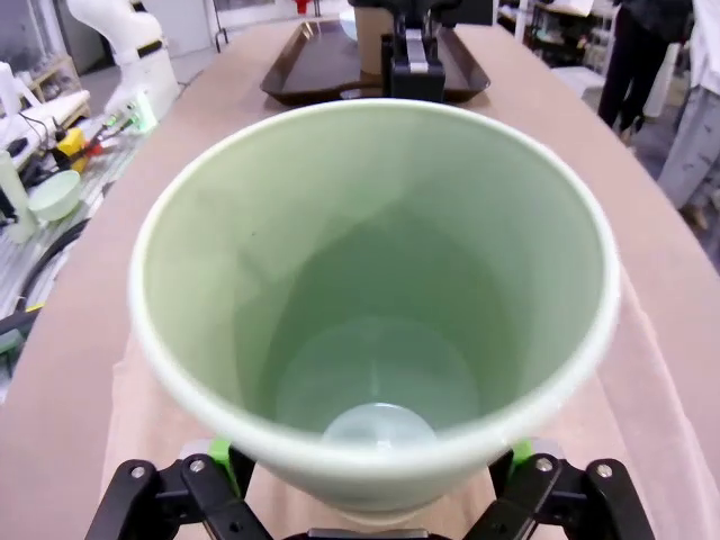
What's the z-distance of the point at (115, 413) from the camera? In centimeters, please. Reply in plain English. Seen from the camera, the point at (115, 413) lies at a depth of 21.2 cm.
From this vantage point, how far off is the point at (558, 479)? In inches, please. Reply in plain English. The camera sees the point at (558, 479) at a depth of 3.4 in.
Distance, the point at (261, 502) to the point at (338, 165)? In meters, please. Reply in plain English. Taking depth into account, the point at (261, 502) and the point at (338, 165) are 0.159 m apart.
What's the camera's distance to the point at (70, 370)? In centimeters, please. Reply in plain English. From the viewpoint of this photo, the point at (70, 370) is 23.2 cm away.
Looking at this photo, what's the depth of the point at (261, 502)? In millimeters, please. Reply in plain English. From where the picture was taken, the point at (261, 502) is about 175 mm away.
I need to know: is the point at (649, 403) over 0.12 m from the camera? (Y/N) Y
